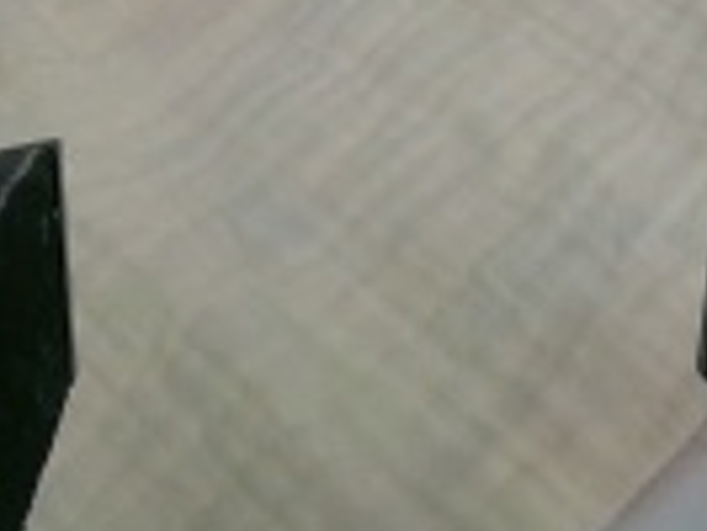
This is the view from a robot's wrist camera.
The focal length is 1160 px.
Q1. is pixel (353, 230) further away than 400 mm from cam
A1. nope

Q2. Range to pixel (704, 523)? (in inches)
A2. Roughly 6.1 in.

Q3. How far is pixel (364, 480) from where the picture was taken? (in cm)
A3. It's roughly 16.4 cm from the lens.

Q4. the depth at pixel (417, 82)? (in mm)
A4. I'd say 204 mm.

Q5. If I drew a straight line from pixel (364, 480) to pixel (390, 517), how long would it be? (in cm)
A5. Estimated: 0.6 cm.

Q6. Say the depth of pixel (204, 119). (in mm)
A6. 204 mm or so.

